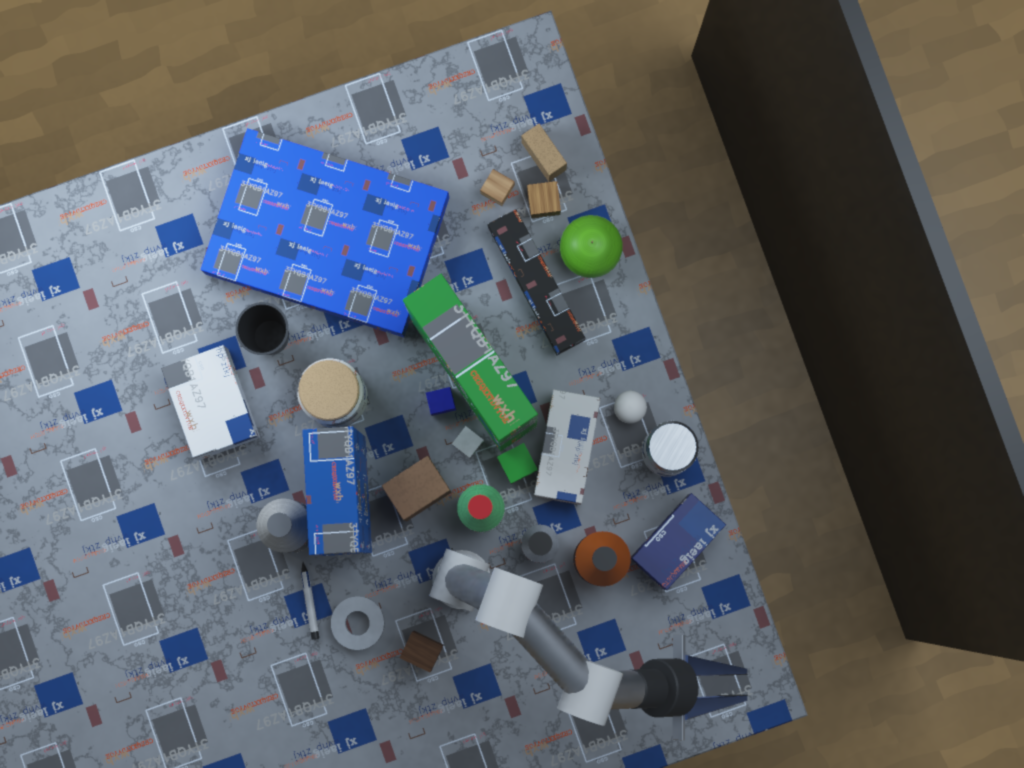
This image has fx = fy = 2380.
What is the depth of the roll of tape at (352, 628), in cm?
305.4
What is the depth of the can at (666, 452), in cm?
300.6
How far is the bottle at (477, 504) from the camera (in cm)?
297.5
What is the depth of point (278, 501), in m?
2.978
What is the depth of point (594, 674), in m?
2.683
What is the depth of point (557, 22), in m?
3.882
